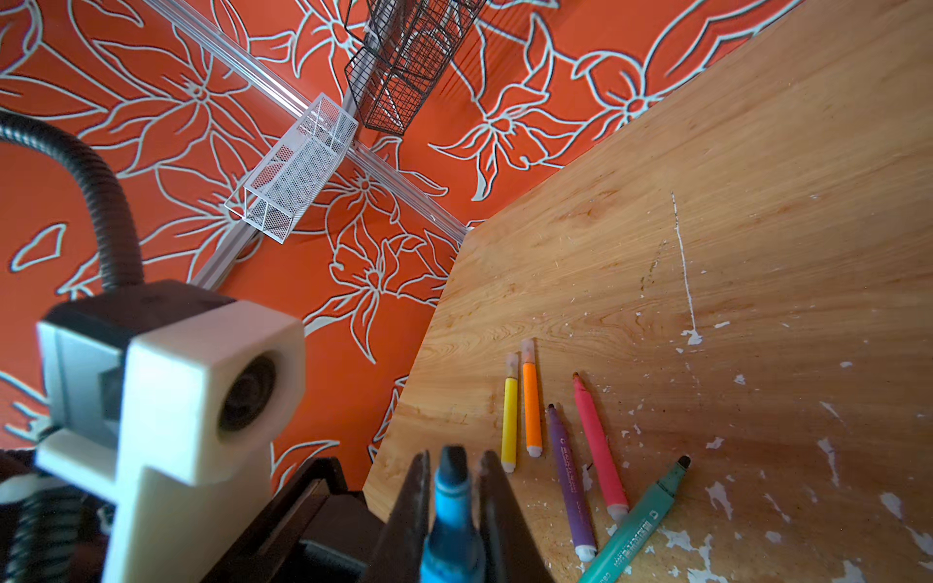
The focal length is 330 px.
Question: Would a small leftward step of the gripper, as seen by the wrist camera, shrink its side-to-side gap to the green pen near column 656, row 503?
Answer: no

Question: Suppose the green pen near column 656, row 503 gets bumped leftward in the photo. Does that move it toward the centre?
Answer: yes

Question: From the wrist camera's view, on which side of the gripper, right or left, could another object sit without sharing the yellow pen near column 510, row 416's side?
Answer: left

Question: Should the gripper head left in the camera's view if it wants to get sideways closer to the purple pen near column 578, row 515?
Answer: no

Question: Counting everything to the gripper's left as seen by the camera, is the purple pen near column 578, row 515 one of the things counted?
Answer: no

